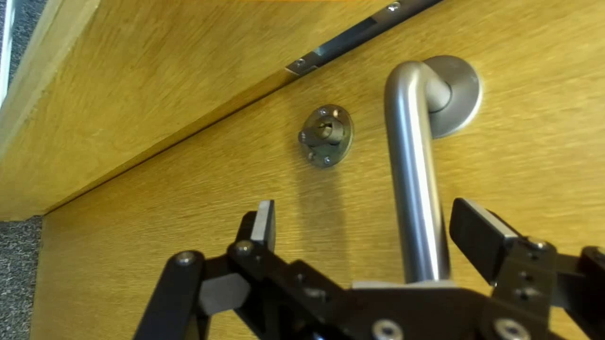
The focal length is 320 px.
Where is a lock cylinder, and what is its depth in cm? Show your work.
Location: (326, 134)
Endpoints: (312, 164), (340, 106)
Size in the image = √((340 − 312)² + (164 − 106)²) = 64 px
Physical size ≈ 4.6 cm
Distance from the camera = focal length × physical size / size in the image = 320 × 4.6 / 64 = 23.0 cm
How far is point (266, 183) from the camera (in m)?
0.276
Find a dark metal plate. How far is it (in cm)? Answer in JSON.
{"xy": [345, 42], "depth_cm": 21.5}
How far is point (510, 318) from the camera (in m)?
0.072
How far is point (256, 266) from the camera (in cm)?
10.2
